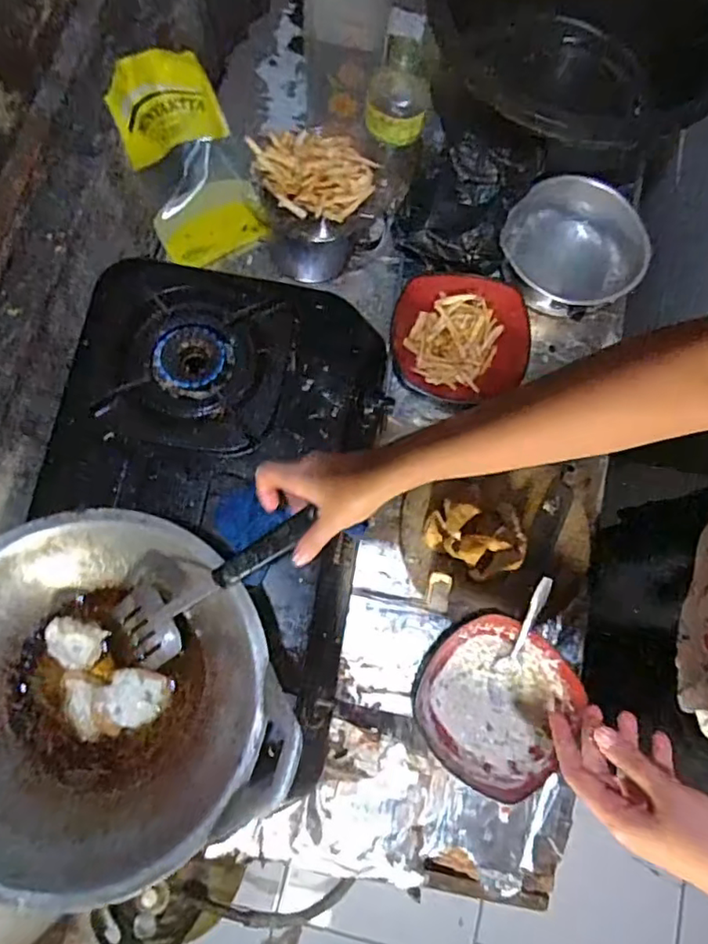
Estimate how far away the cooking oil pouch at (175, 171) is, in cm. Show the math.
Edge pixels: (135, 52), (222, 260)
True span: about 30.7 cm
Span in the image = sqrt((222 - 135)^2 + (260 - 52)^2) = 225 px
Focal length: about 590 px
Depth = focal length * true span / span in the image = 590 * 30.7 / 225 = 80.5 cm
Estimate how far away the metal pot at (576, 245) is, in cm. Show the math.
Edge pixels: (499, 245), (651, 245)
True span: about 21.5 cm
Span in the image = 651 - 499 = 152 px
Depth = focal length * true span / span in the image = 590 * 21.5 / 152 = 83.5 cm
